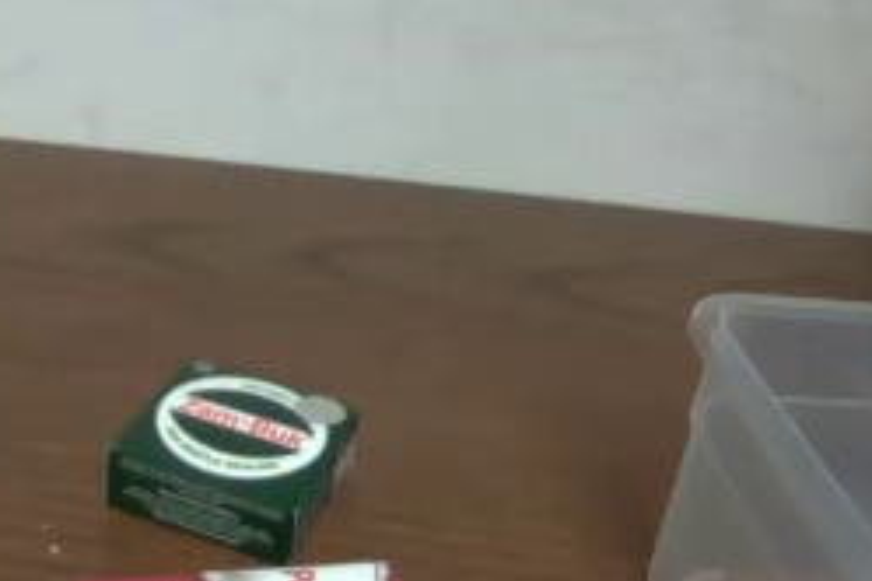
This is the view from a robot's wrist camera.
object width the green box:
6.8 centimetres
lens-to-green box distance:
35.6 centimetres
